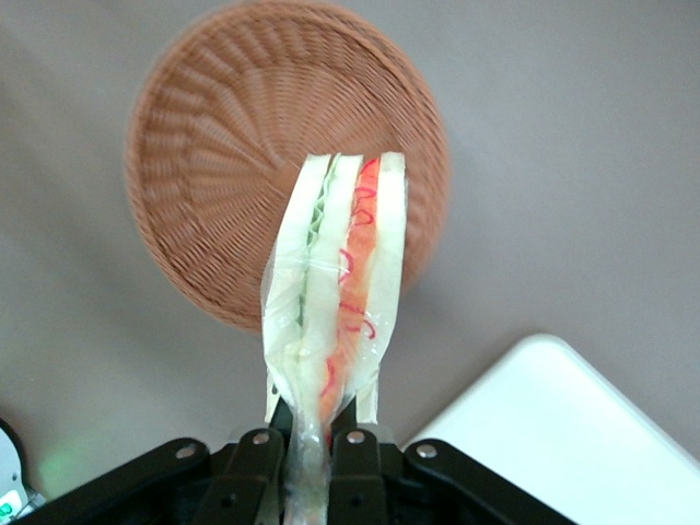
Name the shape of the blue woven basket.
It's round, but brown, not blue.

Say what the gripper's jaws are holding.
The gripper's jaws are holding a sandwich in clear wrapping.

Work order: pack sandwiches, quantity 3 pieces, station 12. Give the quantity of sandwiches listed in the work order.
3 pieces

Along the camera's viewing axis, how much farther is the point at (144, 393) than the point at (272, 418)? Tell me briefly.
The point at (144, 393) is farther by 0.372 m.

Distance from camera to the sandwich @ (337, 284): does it exceed 0.3 m?
No.

The tray @ (569, 427) to the empty basket @ (208, 164), how far? Tell me briefly.
0.461 m or so.

distance camera the tray @ (569, 427)
Tell me briefly.
That's 0.445 m.

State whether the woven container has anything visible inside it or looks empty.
The woven container looks empty.

